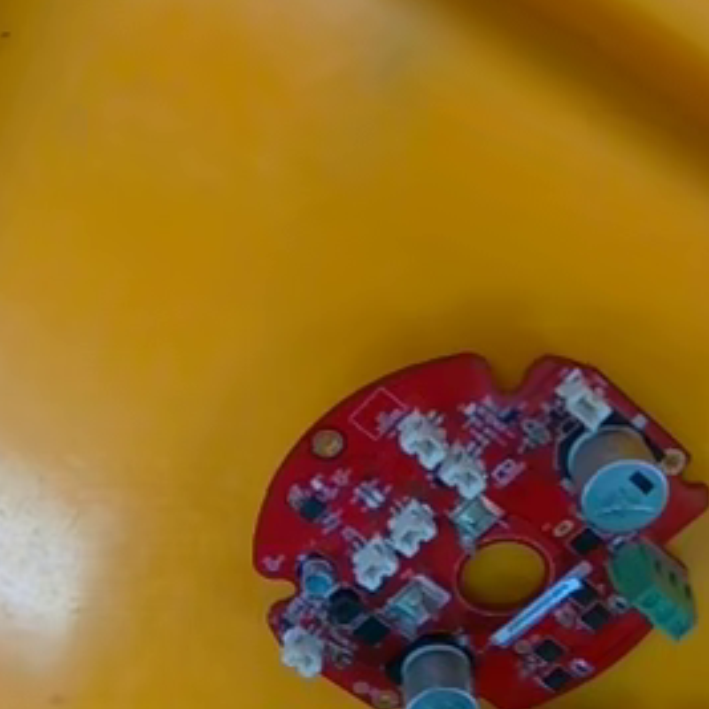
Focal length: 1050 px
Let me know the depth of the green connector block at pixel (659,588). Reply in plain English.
About 20.9 centimeters.
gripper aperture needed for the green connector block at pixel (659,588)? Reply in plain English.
I'd say 2.1 centimeters.
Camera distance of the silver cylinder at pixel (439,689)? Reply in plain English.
Maybe 21.7 centimeters.
